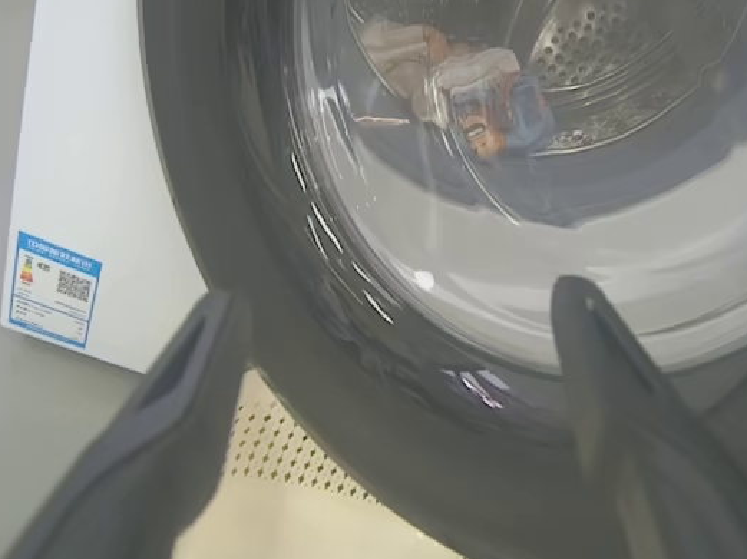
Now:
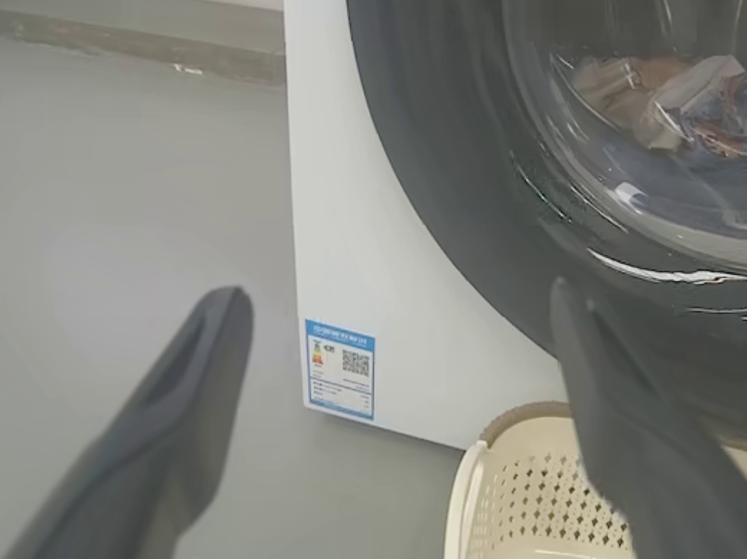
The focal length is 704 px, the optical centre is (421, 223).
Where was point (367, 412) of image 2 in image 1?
[78, 339]
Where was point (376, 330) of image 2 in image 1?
[105, 255]
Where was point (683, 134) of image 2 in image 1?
[451, 114]
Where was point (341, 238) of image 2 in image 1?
[78, 149]
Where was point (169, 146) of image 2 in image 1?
out of view
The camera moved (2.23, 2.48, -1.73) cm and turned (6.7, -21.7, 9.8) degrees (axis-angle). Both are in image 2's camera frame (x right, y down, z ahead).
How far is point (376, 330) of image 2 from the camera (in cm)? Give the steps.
In image 1: (105, 255)
Lens distortion: small
Without the rotation = (105, 255) rotated by (-6.7, 21.7, -9.8) degrees = (403, 360)
Disparity in y = 360 - 330 = 30 px
Pixels from centre = 360 - 223 = 137 px
Depth = (focal length · move down - pixels from centre · move ahead) / disparity = (704 · 2.48 - 137 · (-1.73)) / 30 = (1745.92 - (-237.01)) / 30 = 1982.93 / 30 = 66.1 cm
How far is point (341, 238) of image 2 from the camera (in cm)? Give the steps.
In image 1: (78, 149)
Lens distortion: small
Without the rotation = (78, 149) rotated by (-6.7, 21.7, -9.8) degrees = (368, 267)
Disparity in y = 267 - 238 = 29 px
Pixels from centre = 267 - 223 = 44 px
Depth = (focal length · move down - pixels from centre · move ahead) / disparity = (704 · 2.48 - 44 · (-1.73)) / 29 = (1745.92 - (-76.12)) / 29 = 1822.04 / 29 = 62.8 cm
